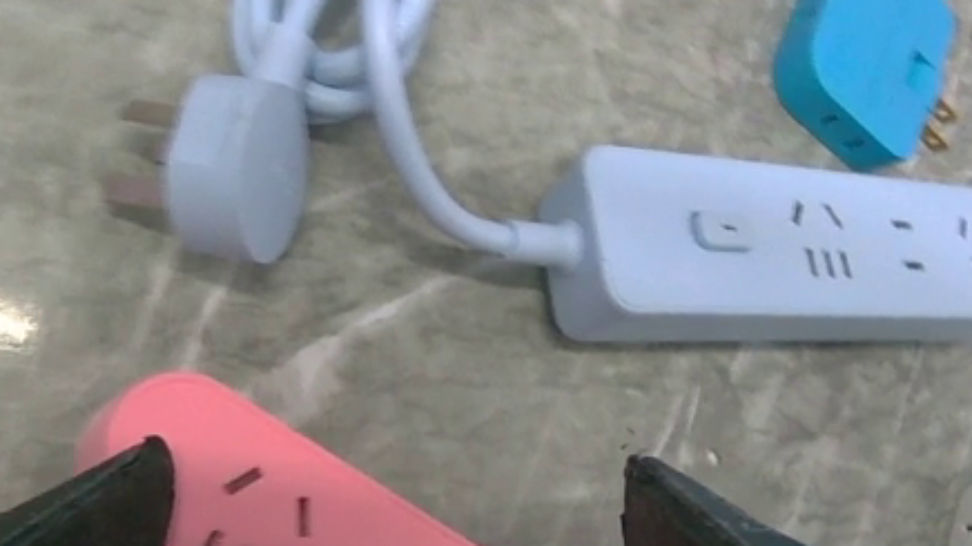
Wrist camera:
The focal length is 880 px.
Need to move the gripper away from the blue plug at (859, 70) — which way sideways should it go? -> Left
Does 30 cm of forward motion overshoot the blue plug, in terms of where the gripper's fingertips end up? (Y/N) -> Y
